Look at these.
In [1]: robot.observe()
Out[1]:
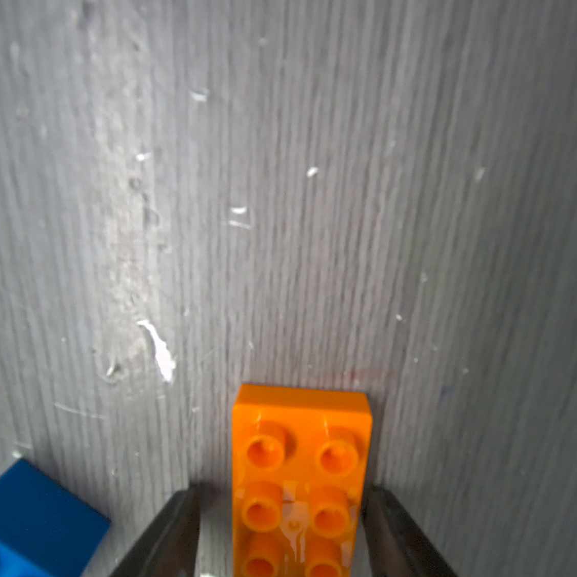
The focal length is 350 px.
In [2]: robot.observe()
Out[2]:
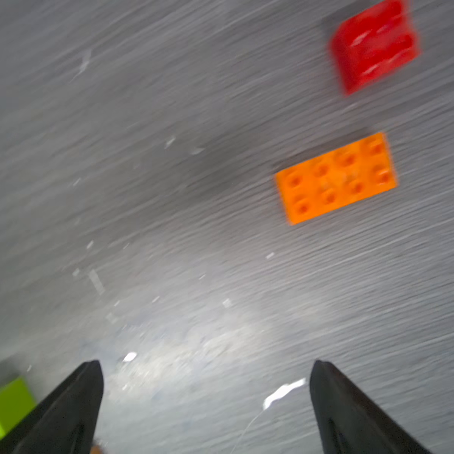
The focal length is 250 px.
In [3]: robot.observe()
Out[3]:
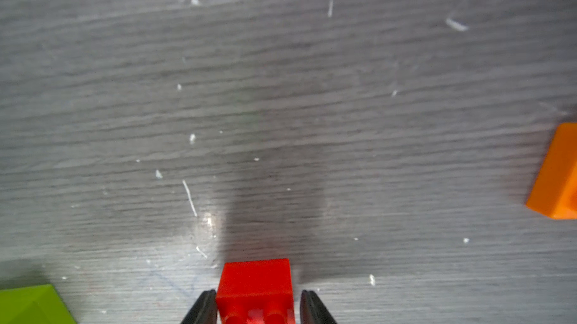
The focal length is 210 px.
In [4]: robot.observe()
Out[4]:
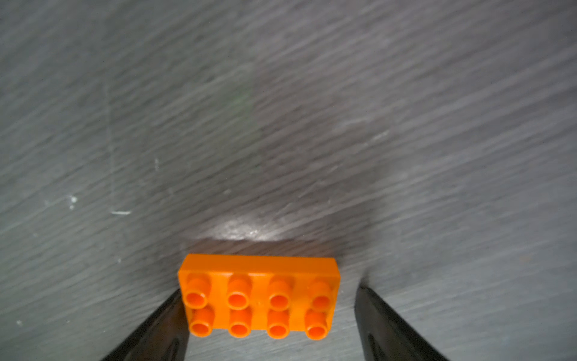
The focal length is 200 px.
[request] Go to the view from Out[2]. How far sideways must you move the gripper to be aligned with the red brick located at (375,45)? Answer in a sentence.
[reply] The lateral shift required before the jaws line up with the red brick located at (375,45) is 82 mm right.
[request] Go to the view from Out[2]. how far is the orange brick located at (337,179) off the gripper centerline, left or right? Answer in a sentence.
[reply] The off-center distance of the orange brick located at (337,179) from the gripper centerline is 70 mm right.
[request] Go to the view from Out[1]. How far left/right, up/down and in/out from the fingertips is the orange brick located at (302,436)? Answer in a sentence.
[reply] To touch the orange brick located at (302,436), the robot must shift its gripper 1 mm right, 31 mm up and 7 mm back.
